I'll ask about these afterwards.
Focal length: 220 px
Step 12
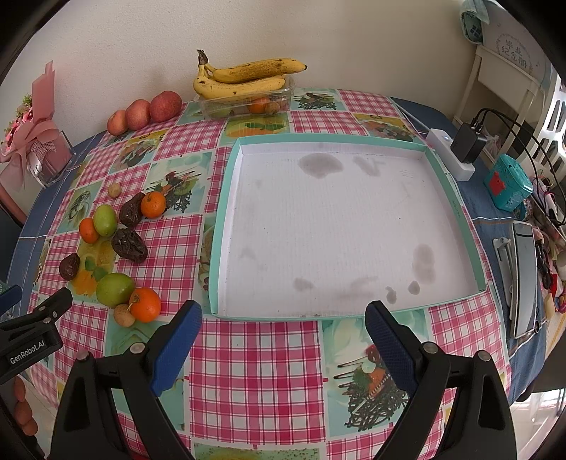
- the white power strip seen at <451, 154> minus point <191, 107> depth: -5.6 inches.
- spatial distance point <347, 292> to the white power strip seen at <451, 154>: 12.6 inches.
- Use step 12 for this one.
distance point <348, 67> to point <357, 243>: 17.8 inches.
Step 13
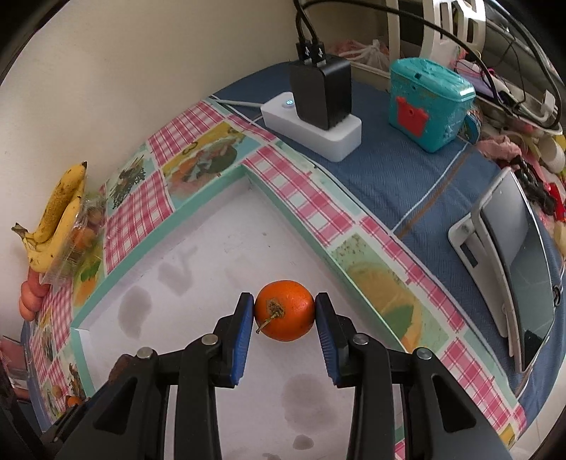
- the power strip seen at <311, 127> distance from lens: 7.3 inches.
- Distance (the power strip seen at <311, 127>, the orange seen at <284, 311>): 6.6 inches.
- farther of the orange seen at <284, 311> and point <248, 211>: Point <248, 211>.
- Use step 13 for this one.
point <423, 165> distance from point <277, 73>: 12.5 inches.
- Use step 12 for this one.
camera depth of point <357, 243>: 8.7 inches.
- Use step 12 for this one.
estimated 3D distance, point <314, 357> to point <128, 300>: 8.0 inches.
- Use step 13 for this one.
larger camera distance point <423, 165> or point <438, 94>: Point <423, 165>.
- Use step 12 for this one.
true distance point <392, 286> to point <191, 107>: 21.2 inches.
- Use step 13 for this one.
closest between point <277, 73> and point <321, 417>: Point <321, 417>.
